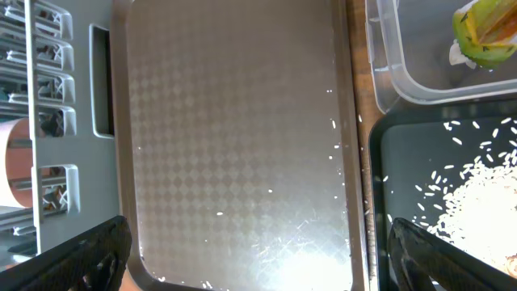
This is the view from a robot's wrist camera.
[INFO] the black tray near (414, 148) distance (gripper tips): 18.8 cm.
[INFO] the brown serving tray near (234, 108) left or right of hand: Left.
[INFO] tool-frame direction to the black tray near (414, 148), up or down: Down.
